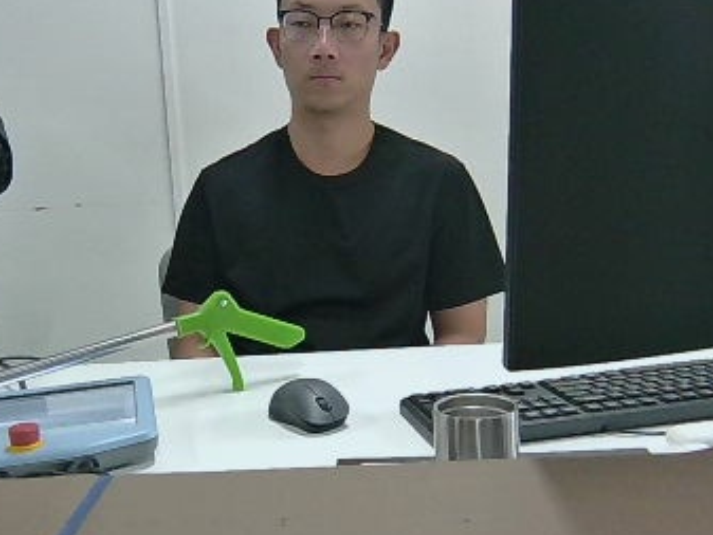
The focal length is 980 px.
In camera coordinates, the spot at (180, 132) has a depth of 247.7 centimeters.
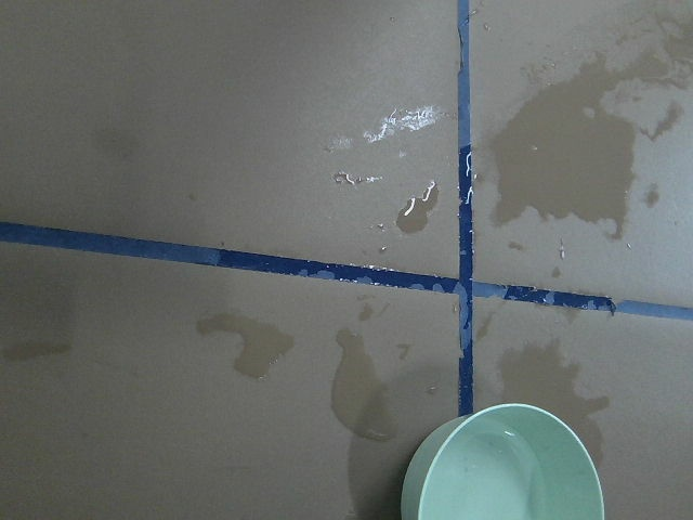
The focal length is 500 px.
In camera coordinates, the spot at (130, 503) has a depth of 24.8 centimeters.
